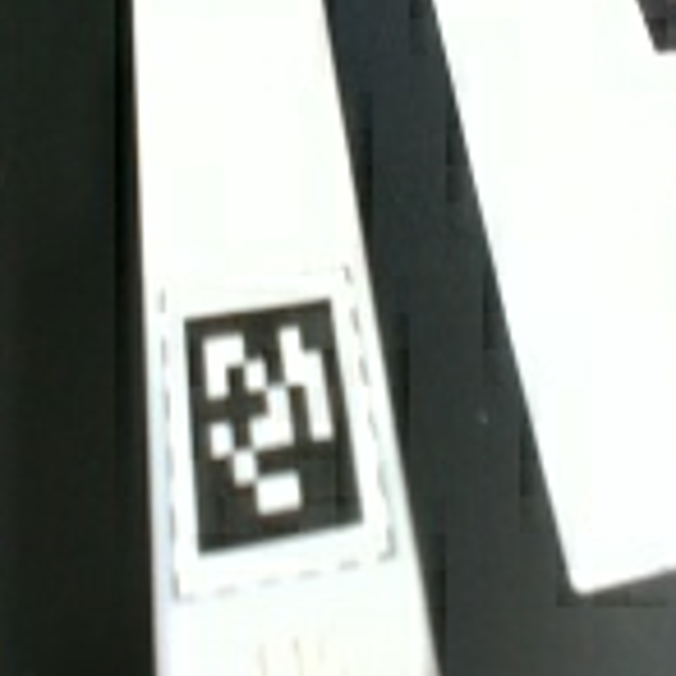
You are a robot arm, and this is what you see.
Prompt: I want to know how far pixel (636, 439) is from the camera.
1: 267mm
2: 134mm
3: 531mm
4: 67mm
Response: 2

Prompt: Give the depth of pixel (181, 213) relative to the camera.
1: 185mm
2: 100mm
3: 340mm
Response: 2

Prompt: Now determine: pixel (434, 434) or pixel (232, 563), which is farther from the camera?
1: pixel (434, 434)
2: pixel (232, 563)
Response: 1

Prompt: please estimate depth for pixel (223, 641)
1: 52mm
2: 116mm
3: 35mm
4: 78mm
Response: 4

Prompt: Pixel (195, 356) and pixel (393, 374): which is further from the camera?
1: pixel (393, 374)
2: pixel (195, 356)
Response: 1

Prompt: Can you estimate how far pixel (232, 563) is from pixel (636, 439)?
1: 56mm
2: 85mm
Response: 2

